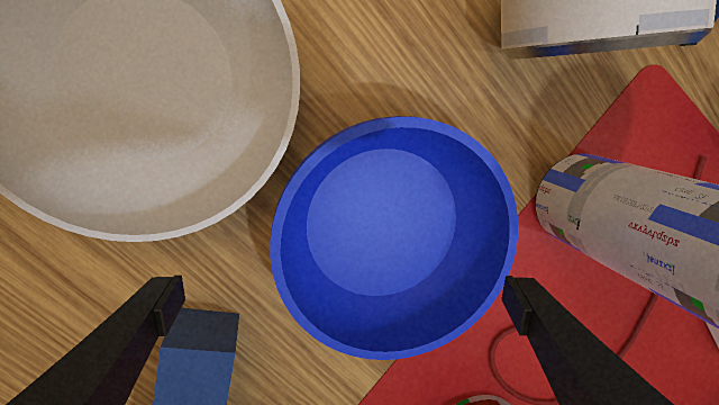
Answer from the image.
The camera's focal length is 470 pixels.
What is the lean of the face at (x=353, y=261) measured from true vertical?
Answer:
90 degrees
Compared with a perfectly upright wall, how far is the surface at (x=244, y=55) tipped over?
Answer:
63 degrees
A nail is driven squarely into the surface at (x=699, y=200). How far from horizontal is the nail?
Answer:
0 degrees
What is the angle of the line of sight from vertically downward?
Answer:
18 degrees
